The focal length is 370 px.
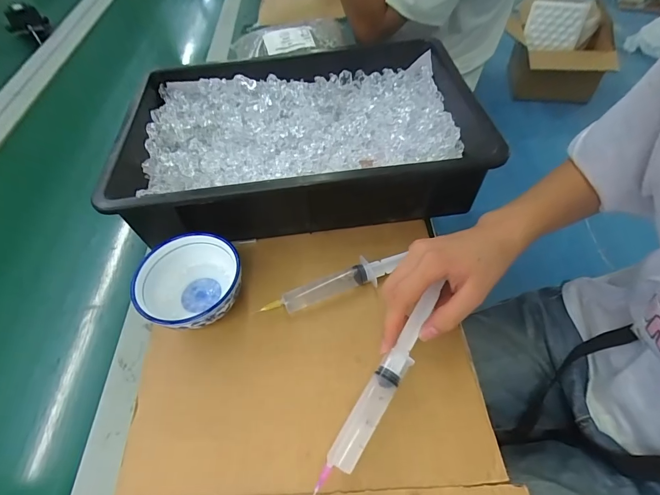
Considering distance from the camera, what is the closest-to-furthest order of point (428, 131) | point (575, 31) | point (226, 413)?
point (226, 413) < point (428, 131) < point (575, 31)

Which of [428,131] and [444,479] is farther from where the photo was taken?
[428,131]

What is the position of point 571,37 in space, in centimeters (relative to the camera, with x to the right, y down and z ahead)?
(112.4, -98.1, 170.9)

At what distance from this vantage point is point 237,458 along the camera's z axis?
0.293 meters

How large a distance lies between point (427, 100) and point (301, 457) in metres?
0.434

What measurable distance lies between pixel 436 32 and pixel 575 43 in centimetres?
142.0

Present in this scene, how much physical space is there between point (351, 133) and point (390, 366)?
0.334 meters

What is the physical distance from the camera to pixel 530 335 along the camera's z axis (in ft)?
1.451

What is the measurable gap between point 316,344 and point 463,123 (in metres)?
0.312

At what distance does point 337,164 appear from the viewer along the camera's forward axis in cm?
48.4

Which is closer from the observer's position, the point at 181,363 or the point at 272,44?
the point at 181,363

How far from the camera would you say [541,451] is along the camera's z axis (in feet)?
1.309

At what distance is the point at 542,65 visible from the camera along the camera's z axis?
5.265 feet

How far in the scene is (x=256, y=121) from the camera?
0.510 meters

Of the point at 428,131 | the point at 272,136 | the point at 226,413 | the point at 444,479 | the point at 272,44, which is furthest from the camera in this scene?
the point at 272,44

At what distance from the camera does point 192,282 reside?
1.261ft

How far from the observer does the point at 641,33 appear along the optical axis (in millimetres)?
1892

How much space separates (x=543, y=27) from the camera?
1.719m

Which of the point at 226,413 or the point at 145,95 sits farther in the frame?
the point at 145,95

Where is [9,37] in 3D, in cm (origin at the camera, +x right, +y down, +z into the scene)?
(-78.7, -51.7, 90.0)

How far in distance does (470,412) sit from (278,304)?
7.66 inches

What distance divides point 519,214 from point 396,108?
244 mm

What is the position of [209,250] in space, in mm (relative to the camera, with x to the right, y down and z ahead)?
(-126, 4, 385)
